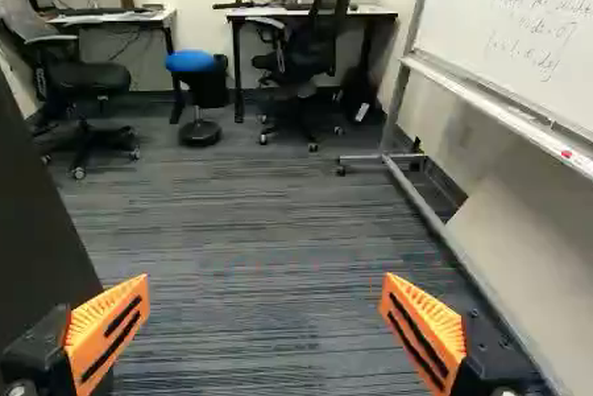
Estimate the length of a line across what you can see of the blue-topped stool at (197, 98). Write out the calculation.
Actual span ≈ 61.5 cm
Edges: (197, 50), (197, 145)
Span in pixels = 145 - 50 = 95 px
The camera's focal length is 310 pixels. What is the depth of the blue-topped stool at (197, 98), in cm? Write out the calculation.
Depth = focal length × actual span / span in pixels = 310 × 61.5 / 95 = 200.7 cm
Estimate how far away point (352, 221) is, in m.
1.62
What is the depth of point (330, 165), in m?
2.07
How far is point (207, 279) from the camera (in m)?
1.33
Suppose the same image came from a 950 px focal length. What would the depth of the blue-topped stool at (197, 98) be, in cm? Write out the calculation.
Depth = focal length × actual span / span in pixels = 950 × 61.5 / 95 = 615.0 cm
